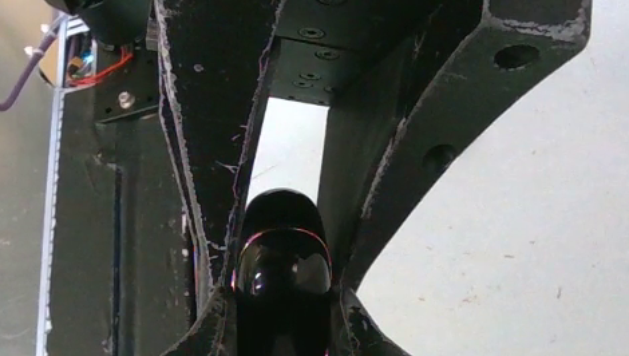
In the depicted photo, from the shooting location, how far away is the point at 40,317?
433 millimetres

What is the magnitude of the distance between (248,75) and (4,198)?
0.465 m

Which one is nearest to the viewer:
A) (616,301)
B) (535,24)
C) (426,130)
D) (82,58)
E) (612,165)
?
(535,24)

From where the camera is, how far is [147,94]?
499 millimetres

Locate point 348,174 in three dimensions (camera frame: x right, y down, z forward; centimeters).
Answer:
(0.9, -0.1, 15.2)

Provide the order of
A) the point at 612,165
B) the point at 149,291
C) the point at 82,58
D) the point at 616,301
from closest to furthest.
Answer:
the point at 616,301, the point at 612,165, the point at 149,291, the point at 82,58

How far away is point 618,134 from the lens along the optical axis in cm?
39.4

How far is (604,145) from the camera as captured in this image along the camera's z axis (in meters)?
0.393

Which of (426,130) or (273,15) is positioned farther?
(426,130)

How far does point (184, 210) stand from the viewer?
17.61 inches

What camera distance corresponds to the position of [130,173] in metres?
0.473

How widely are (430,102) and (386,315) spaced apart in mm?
283

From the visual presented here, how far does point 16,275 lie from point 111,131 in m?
0.143

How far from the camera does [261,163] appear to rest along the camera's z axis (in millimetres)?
451

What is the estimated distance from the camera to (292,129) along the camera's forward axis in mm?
458

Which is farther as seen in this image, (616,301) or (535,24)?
(616,301)

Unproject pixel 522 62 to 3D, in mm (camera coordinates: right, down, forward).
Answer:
(37, -20, 107)

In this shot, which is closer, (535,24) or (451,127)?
(535,24)

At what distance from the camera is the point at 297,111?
464mm

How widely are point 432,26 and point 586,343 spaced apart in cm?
29.3

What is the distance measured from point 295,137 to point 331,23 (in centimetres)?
32.6

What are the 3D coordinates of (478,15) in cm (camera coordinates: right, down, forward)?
(2.7, -2.6, 9.8)

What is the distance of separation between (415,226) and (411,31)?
28.3 cm
